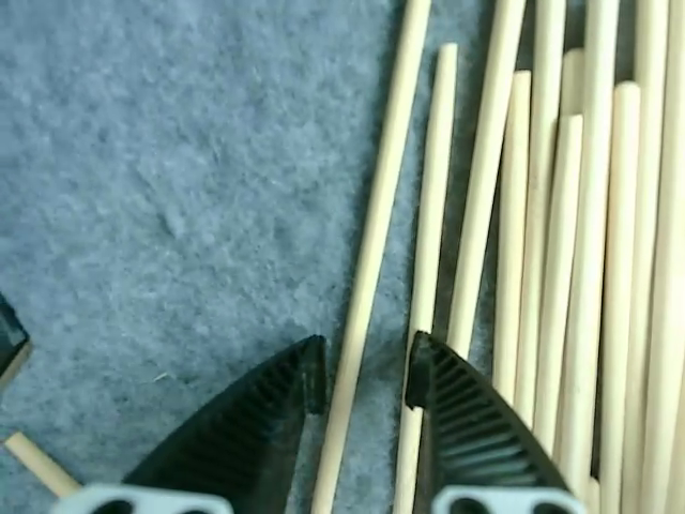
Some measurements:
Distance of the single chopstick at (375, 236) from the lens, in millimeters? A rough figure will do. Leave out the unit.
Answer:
117
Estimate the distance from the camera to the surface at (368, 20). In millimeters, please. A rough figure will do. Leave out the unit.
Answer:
105
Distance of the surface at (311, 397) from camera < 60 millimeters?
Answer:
No
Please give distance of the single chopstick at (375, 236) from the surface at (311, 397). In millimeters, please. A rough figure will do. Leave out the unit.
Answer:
42
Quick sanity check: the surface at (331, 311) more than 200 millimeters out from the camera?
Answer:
No
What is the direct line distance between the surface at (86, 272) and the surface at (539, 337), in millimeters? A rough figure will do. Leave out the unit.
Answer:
116
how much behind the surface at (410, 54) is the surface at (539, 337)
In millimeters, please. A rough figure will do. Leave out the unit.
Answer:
22
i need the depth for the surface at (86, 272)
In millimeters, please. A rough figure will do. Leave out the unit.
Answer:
118
